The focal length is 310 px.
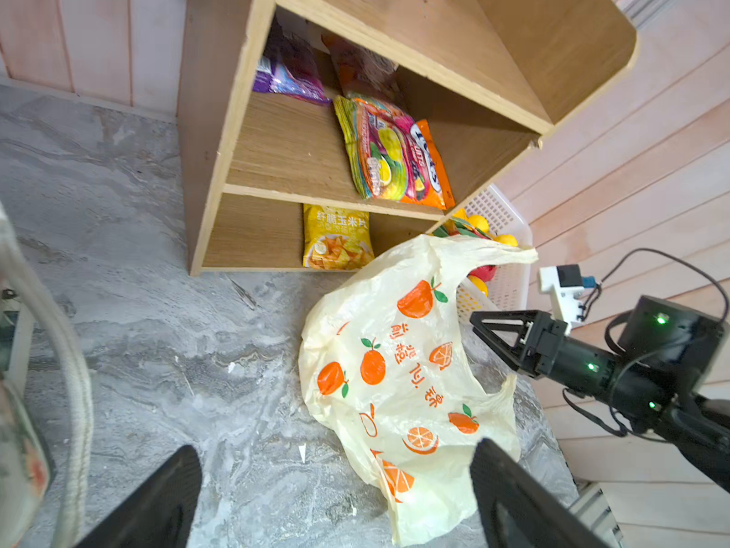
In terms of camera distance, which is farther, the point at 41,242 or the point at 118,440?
the point at 41,242

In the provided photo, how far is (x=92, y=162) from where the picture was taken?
371 millimetres

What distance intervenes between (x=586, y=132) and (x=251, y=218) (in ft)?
2.328

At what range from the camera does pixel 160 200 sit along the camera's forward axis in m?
0.401

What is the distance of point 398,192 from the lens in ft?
1.235

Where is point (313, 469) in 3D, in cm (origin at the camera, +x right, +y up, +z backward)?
(-6.5, -22.6, -36.9)

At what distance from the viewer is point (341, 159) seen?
14.68 inches

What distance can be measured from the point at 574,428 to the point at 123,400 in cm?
84.5

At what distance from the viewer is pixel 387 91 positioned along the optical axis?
466 millimetres

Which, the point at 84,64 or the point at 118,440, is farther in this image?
the point at 84,64

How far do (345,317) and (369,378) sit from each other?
0.325 ft

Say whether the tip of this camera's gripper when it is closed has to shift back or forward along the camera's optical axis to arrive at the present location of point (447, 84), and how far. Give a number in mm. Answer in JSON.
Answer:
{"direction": "forward", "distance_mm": 158}

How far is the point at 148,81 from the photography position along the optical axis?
0.441 m

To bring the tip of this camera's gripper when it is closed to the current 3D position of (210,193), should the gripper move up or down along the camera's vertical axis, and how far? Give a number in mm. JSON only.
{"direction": "up", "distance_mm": 122}

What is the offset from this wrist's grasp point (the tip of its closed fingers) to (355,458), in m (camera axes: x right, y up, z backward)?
(-0.003, -0.149, -0.264)

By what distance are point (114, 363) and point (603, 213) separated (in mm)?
865

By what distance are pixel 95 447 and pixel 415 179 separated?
0.433 m

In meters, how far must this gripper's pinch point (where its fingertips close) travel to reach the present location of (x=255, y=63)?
0.208

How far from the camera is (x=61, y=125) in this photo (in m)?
0.367

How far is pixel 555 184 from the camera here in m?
0.744

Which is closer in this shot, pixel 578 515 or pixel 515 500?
pixel 515 500

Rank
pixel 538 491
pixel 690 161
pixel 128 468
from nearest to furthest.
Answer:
pixel 538 491 < pixel 128 468 < pixel 690 161

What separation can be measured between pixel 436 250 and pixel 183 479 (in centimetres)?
41.0

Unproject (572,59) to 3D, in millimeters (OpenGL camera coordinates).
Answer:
(203, 198, -331)

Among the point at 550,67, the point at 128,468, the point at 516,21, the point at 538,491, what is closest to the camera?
the point at 538,491

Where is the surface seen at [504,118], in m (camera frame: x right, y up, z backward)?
(0.161, 0.169, -0.383)

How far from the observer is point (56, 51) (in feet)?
1.218
